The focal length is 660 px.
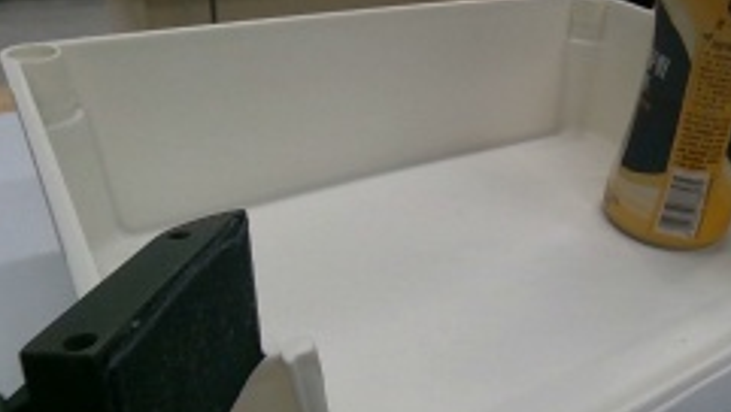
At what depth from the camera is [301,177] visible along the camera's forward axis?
327 mm

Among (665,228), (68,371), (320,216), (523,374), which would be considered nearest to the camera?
(68,371)

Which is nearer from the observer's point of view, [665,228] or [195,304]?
[195,304]

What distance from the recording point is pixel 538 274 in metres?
0.274

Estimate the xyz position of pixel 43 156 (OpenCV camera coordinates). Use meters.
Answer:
(-0.082, -0.013, 0.186)

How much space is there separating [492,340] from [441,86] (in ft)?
0.498

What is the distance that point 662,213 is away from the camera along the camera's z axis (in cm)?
28.0

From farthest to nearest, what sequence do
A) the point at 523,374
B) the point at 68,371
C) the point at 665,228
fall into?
the point at 665,228, the point at 523,374, the point at 68,371

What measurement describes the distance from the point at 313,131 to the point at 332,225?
0.047 meters

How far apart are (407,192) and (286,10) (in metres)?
1.384

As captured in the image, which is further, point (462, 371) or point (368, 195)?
point (368, 195)

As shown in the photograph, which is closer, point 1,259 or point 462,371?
point 462,371

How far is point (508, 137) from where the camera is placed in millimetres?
374

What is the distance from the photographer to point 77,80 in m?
0.267

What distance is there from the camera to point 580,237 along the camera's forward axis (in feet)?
0.968

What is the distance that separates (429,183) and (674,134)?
123 mm

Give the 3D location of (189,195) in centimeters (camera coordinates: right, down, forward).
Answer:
(-7.6, -0.4, 30.6)

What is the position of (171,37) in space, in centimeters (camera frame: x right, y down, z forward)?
(-7.5, -6.6, 27.7)

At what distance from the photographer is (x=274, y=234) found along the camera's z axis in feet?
0.991

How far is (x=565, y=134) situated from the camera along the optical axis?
38.2 cm

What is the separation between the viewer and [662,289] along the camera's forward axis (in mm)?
261

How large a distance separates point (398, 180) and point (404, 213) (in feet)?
0.104

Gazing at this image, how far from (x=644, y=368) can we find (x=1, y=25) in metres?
2.938
